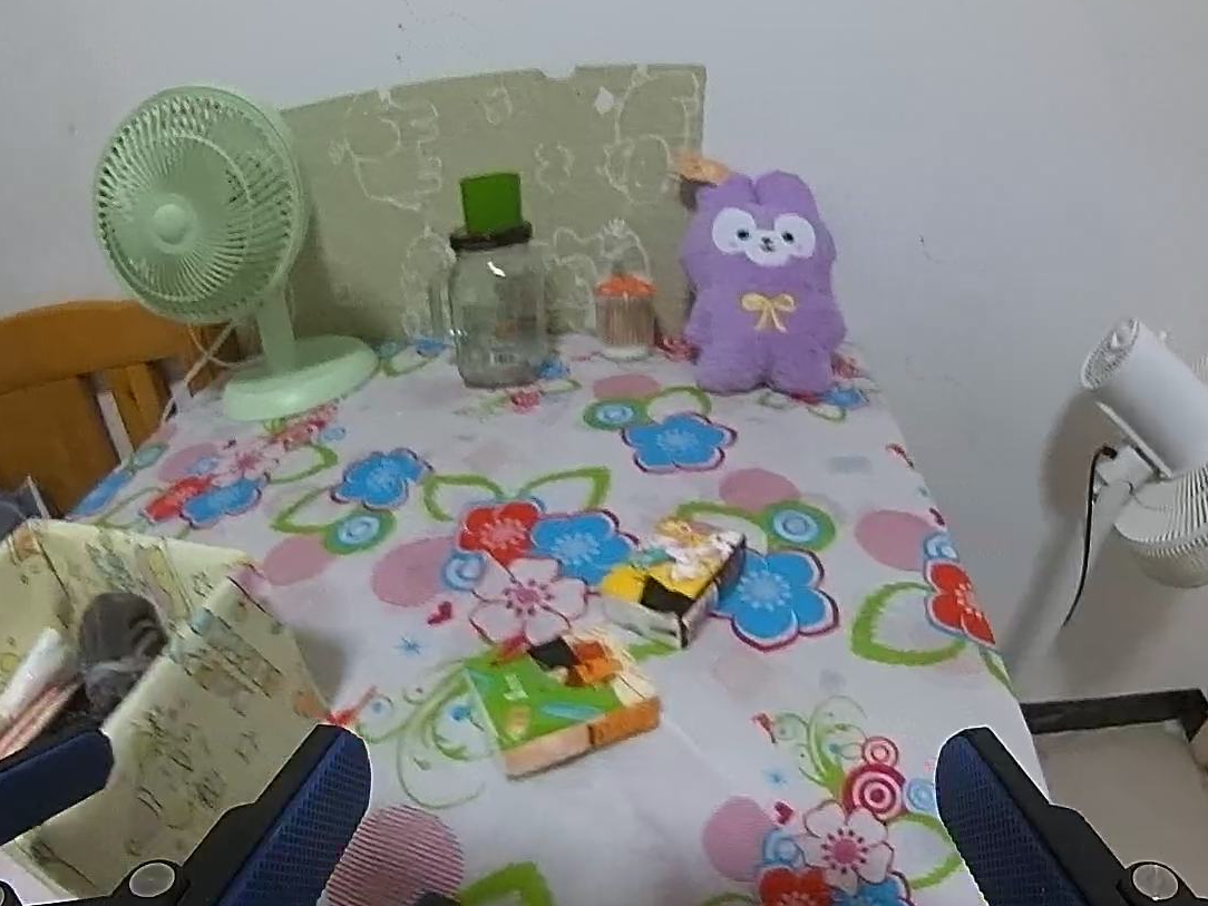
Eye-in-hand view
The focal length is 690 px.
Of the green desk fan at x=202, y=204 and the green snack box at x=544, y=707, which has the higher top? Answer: The green desk fan
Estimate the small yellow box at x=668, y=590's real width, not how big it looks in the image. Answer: About 4.8 cm
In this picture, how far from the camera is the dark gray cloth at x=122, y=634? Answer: About 24.4 cm
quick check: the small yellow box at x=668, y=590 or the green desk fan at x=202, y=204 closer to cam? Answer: The small yellow box
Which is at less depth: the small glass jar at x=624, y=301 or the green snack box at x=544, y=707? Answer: The green snack box
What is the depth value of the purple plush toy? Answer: About 54.4 cm
